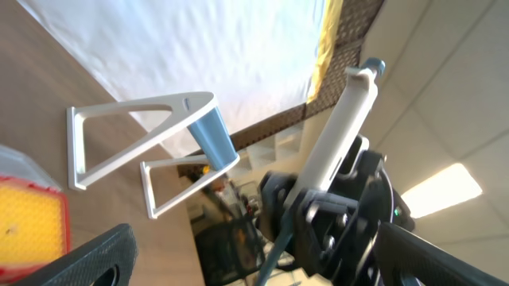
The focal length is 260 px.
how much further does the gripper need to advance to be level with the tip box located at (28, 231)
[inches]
4 in
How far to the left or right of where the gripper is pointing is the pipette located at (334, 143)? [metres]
Right: 0.06 m
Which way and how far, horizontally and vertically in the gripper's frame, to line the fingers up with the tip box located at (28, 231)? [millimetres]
Left: 230 mm / down: 120 mm
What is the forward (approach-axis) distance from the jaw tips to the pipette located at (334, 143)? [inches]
5 in
